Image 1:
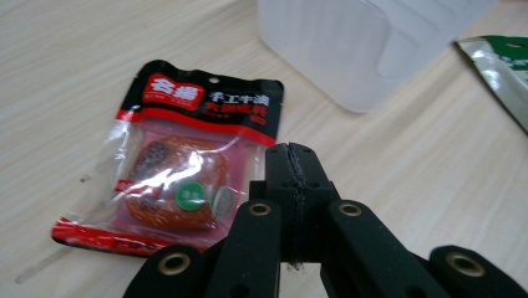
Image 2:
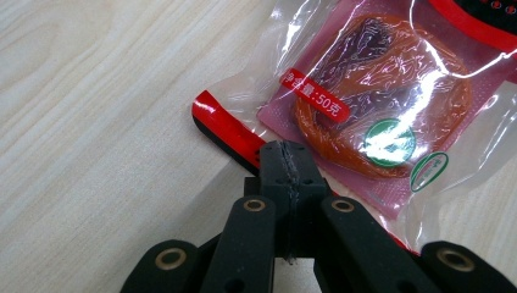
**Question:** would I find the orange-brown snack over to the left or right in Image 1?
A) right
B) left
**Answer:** B

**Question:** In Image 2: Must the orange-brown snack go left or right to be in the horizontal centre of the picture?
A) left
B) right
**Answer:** A

